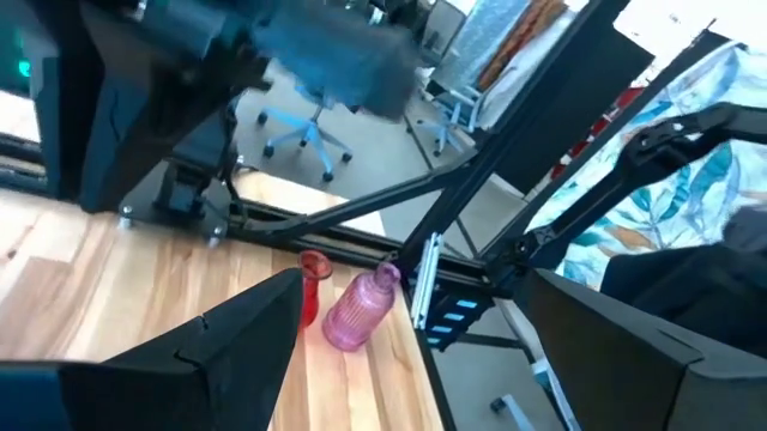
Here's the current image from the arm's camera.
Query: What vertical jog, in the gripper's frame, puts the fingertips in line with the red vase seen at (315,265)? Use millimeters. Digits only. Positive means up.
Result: -153
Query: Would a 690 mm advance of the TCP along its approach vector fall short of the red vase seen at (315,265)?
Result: No.
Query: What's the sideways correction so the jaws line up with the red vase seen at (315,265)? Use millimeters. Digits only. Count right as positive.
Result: -94
